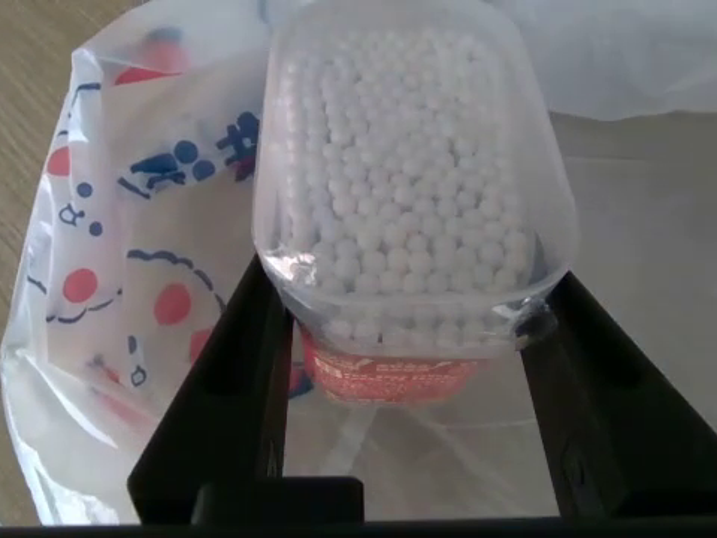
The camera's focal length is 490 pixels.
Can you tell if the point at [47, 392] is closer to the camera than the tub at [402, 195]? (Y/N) N
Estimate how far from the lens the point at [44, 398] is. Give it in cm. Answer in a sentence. From the viewpoint of this photo, the point at [44, 398] is 14.2 cm away.
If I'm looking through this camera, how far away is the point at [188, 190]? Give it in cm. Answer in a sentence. The distance between the camera and the point at [188, 190] comes out to 19.9 cm.
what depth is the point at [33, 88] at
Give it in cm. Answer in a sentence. The z-distance from the camera to the point at [33, 88] is 24.0 cm.
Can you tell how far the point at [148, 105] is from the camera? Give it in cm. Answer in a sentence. The distance from the camera to the point at [148, 105] is 16.7 cm.
